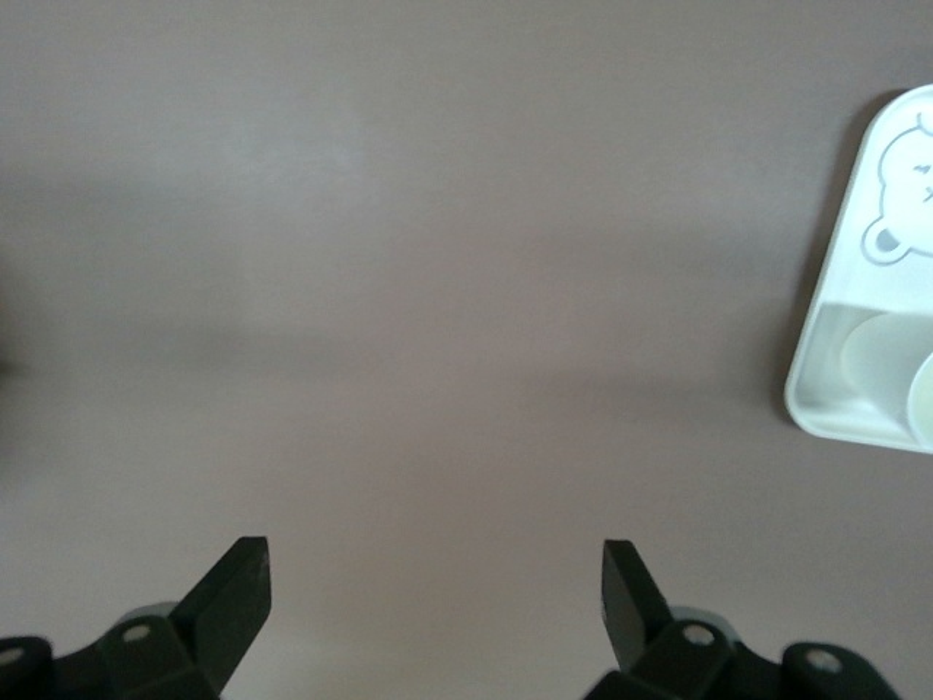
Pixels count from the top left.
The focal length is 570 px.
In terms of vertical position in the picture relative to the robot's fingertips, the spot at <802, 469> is further up.
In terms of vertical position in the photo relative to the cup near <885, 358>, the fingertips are further down.
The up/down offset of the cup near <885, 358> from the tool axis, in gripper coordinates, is 4.6 cm up.
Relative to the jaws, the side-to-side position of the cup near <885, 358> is 25.5 cm to the right.
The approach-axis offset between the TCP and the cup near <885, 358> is 17.2 cm.
